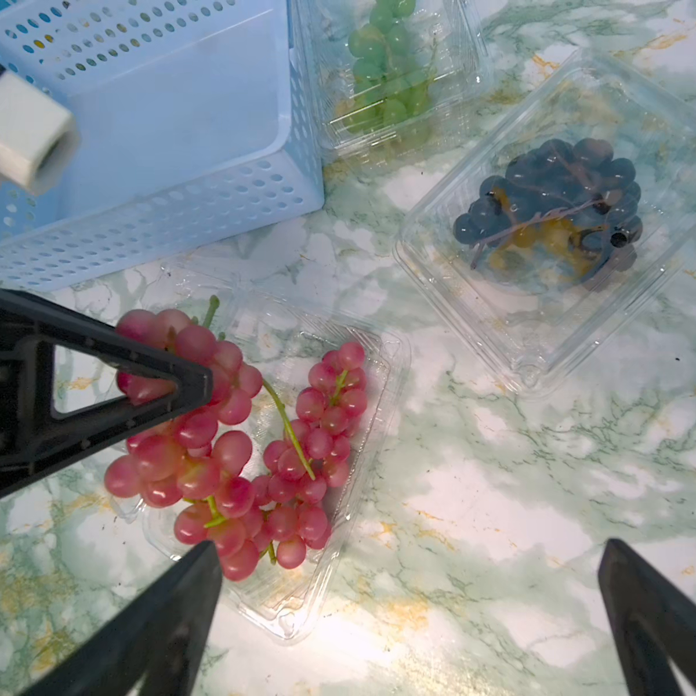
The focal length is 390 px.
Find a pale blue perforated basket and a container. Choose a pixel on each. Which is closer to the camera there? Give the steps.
Pale blue perforated basket: at (182, 88), depth ≈ 41.1 cm
Container: at (553, 288), depth ≈ 27.3 cm
Comparison: 27.3 < 41.1
Closer to the camera: container
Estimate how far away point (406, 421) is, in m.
0.274
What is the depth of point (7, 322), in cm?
12.9
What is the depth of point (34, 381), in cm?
13.6
